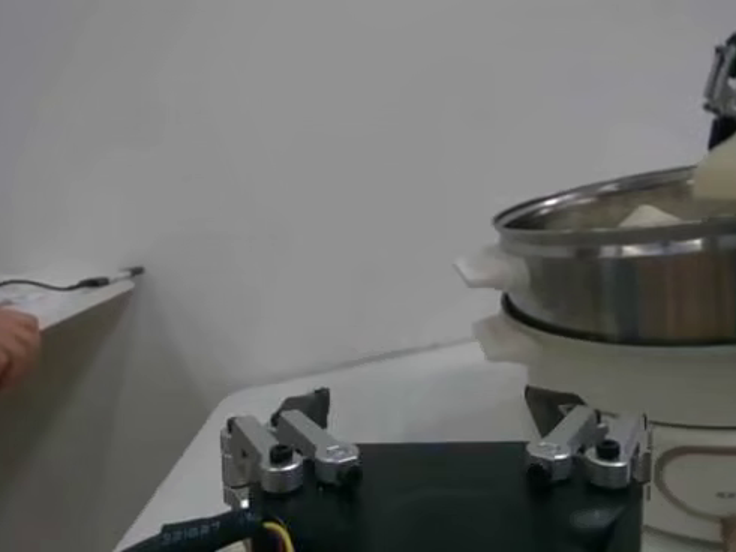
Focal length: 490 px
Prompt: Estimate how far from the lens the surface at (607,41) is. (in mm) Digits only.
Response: 656

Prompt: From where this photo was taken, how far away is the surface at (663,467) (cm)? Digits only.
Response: 29.1

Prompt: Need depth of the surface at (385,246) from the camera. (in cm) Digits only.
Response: 73.2

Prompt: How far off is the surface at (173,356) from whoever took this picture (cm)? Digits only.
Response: 78.4

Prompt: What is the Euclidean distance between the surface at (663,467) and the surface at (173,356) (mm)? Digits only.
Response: 691

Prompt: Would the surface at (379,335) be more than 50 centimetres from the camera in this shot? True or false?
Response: true

